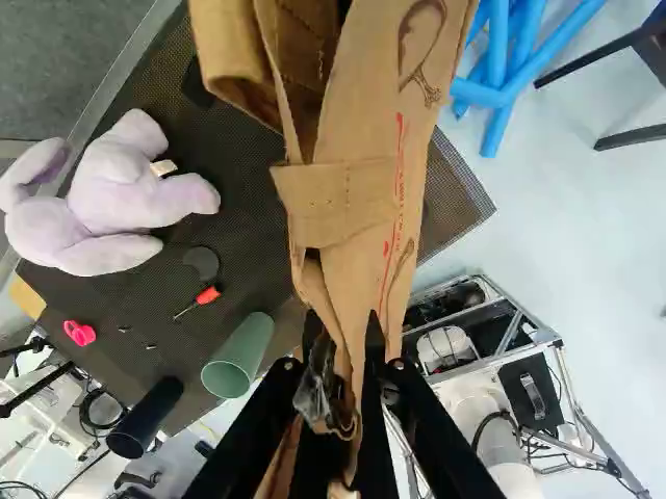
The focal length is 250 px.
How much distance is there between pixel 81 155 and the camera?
486 millimetres

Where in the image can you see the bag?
(358, 208)

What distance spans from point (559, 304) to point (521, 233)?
1.348 ft

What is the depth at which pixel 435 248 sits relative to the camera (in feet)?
1.616

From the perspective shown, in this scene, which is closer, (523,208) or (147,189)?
(147,189)

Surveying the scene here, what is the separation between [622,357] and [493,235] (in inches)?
37.97

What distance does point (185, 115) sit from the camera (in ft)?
1.479

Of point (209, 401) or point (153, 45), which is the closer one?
point (153, 45)

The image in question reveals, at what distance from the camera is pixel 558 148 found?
0.962 meters

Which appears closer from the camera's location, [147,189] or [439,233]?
[147,189]

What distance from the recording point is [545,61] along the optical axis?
0.738 metres

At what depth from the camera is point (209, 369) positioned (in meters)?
0.448

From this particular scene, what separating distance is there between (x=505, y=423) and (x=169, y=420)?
3.099 feet

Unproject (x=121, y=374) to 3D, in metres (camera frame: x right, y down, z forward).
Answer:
(-0.627, 0.323, 0.694)

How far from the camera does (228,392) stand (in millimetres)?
459

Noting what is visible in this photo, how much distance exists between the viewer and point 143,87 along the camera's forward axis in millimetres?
440

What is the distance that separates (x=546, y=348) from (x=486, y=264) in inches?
22.09

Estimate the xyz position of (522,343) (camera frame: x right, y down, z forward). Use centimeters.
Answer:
(52.1, 24.0, 71.5)
